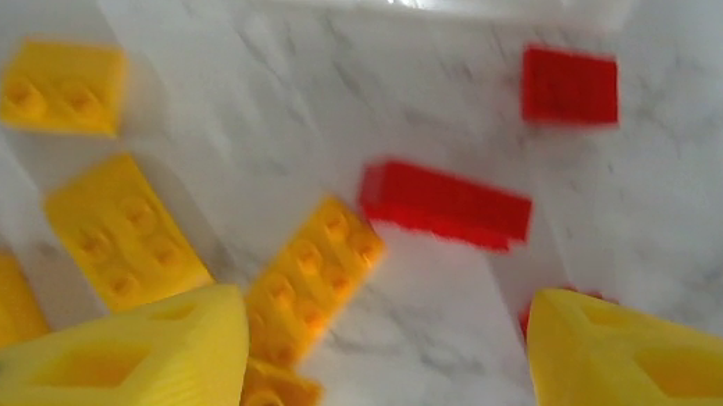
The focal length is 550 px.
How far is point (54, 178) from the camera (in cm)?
19.2
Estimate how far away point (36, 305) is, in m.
0.18
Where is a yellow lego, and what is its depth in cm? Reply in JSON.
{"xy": [109, 217], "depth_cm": 17.8}
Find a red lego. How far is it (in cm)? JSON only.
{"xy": [415, 196], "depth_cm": 20.1}
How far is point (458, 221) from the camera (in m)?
0.20
